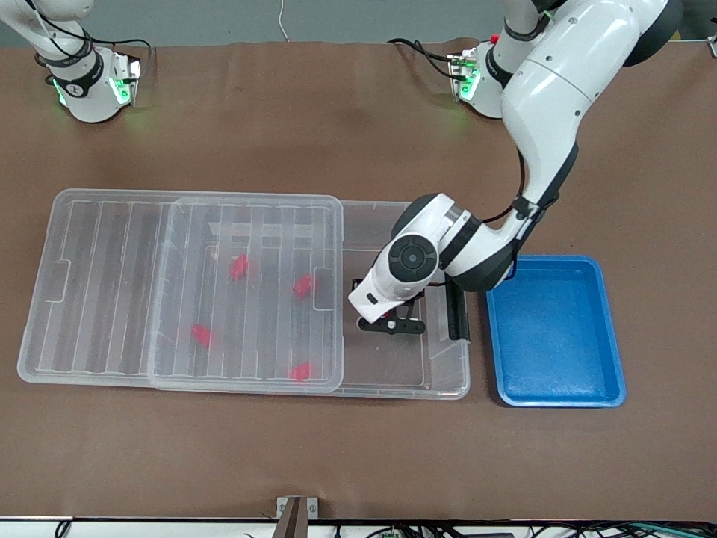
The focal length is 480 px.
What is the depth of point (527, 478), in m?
0.979
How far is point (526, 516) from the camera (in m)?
0.955
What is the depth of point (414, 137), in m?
1.274
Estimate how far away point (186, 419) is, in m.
1.037
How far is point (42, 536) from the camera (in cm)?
96.7
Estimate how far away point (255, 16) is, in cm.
254.0
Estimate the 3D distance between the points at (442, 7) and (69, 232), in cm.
236.6
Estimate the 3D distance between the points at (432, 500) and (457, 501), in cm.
4.9
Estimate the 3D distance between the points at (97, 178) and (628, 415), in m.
1.350
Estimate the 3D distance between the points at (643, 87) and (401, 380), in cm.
106.5
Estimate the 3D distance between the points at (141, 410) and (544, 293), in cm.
94.7
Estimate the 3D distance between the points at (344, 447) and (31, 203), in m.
0.967
